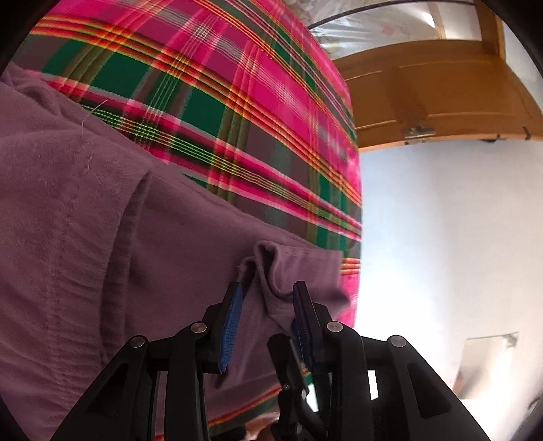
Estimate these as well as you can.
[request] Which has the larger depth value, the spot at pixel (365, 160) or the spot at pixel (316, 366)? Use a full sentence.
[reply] Measured from the camera, the farther of the spot at pixel (365, 160) and the spot at pixel (316, 366) is the spot at pixel (365, 160).
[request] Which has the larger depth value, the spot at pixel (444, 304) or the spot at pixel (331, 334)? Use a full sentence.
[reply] Measured from the camera, the farther of the spot at pixel (444, 304) and the spot at pixel (331, 334) is the spot at pixel (444, 304).
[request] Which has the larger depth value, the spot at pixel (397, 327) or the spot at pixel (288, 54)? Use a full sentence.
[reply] Measured from the camera, the farther of the spot at pixel (397, 327) and the spot at pixel (288, 54) is the spot at pixel (397, 327).
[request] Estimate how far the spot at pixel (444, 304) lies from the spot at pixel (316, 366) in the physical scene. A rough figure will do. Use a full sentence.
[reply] Measured point to point, the spot at pixel (316, 366) and the spot at pixel (444, 304) are 122 centimeters apart.
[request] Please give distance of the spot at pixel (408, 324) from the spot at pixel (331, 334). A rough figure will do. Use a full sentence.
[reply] The spot at pixel (408, 324) and the spot at pixel (331, 334) sit about 123 centimeters from each other.
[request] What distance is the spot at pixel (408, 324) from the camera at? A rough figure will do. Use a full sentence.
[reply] The range from the camera to the spot at pixel (408, 324) is 92 centimeters.
